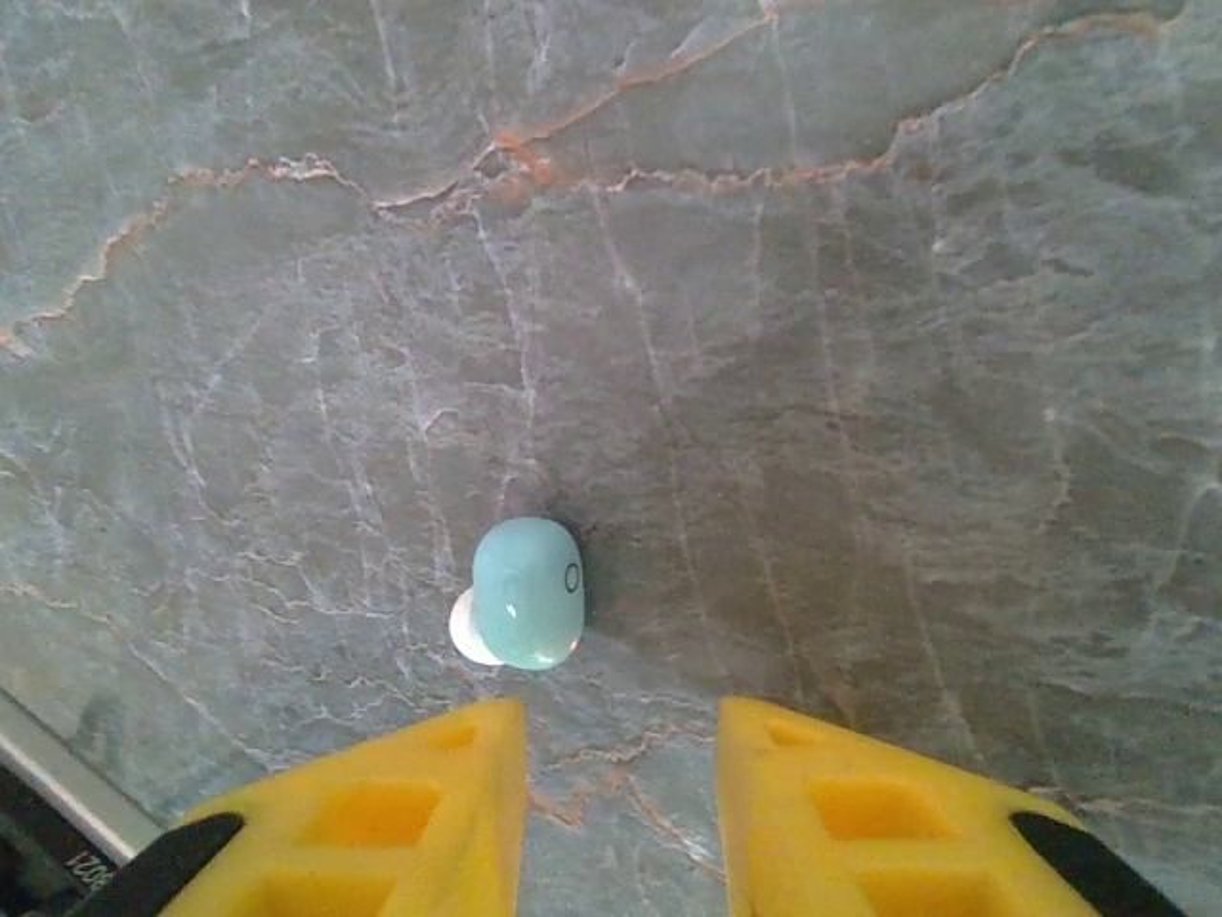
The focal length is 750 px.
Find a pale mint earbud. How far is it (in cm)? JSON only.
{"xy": [520, 616], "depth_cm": 10.0}
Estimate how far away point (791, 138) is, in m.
0.081
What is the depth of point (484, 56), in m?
0.096
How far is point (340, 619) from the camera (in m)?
0.140
